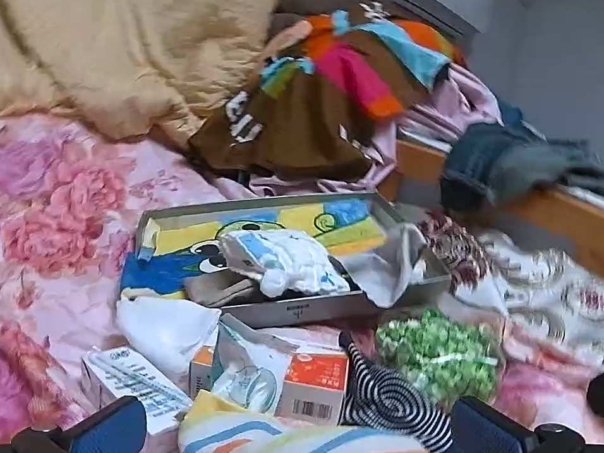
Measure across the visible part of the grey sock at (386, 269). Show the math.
True span ≈ 8.5 cm
Endpoints: (358, 285), (426, 247)
Span in the image = √((426 - 358)² + (285 - 247)²) = 78 px
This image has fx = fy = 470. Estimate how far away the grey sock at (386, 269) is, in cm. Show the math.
Distance = focal length × true span / span in the image = 470 × 8.5 / 78 = 51.2 cm
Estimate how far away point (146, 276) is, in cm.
54.3
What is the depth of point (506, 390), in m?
0.435
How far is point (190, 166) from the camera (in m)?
0.838
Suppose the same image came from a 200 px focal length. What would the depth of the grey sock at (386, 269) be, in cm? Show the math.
Distance = focal length × true span / span in the image = 200 × 8.5 / 78 = 21.8 cm
